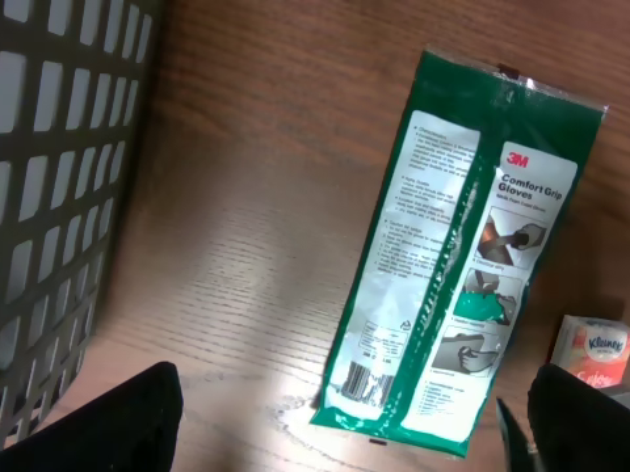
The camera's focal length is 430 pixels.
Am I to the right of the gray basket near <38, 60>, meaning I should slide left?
yes
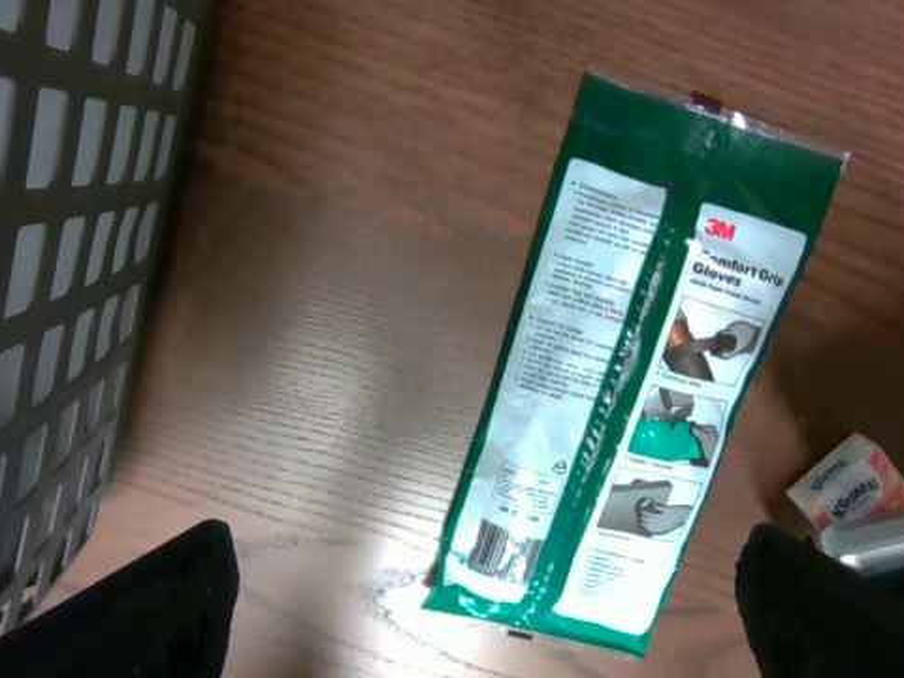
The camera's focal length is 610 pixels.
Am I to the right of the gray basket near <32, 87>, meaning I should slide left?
yes
